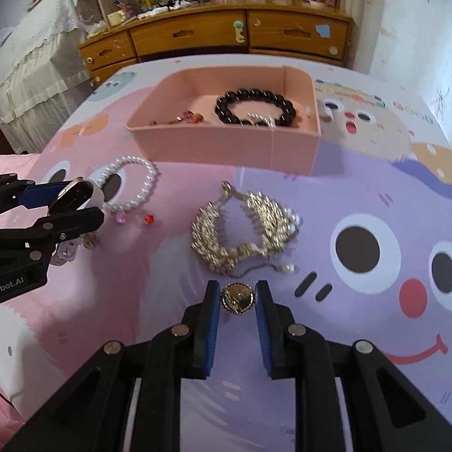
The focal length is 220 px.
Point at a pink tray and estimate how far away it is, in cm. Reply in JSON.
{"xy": [212, 142], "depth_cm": 17.7}
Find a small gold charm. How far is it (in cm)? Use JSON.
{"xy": [236, 294], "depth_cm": 12.3}
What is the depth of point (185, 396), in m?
0.119
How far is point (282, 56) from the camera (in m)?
0.611
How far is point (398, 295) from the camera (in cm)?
13.6
